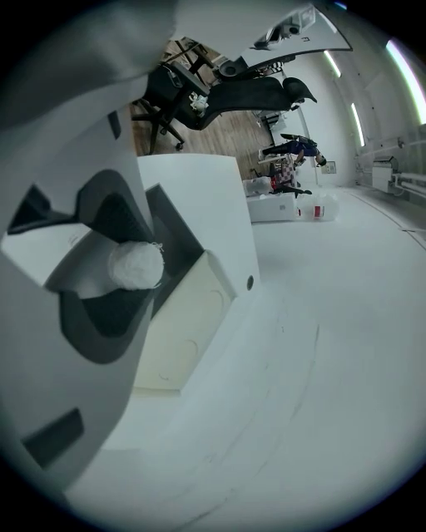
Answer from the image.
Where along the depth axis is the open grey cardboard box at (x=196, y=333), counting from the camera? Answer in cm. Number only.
19.1
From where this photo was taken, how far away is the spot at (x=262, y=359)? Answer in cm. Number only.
34.2
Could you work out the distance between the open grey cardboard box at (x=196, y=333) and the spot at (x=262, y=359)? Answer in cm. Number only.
30.8
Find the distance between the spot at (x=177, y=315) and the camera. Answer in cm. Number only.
16.1
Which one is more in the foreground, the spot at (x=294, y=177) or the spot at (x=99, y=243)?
spot at (x=99, y=243)
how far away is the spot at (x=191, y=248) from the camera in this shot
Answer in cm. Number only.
20.7
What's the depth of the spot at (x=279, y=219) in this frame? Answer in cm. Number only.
130.5
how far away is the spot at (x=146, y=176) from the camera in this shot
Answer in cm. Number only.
16.2
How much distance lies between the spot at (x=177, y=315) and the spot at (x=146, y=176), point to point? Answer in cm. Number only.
21.9
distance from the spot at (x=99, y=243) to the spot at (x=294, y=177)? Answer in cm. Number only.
324.1
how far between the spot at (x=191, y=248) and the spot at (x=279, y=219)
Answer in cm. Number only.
144.2
